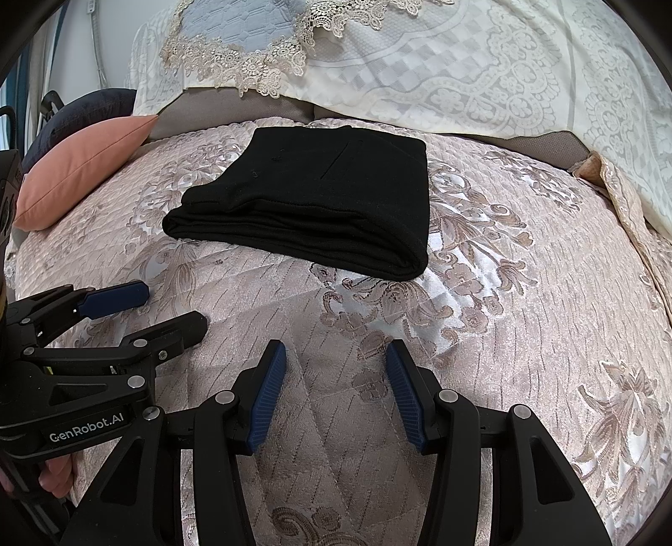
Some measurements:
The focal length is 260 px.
1. What's the distance to pixel x=204, y=341 from the camera position?
125 mm
2. From where the camera is, is pixel x=473, y=166 the more distant one compared to pixel x=507, y=270?
Yes
3. Which one is closer up, pixel x=262, y=88 or pixel x=460, y=171?
Pixel x=460, y=171
4. Distance of pixel x=262, y=88 relative to pixel x=486, y=290?
514 mm
5. Depth reading at pixel x=486, y=290?
135 mm
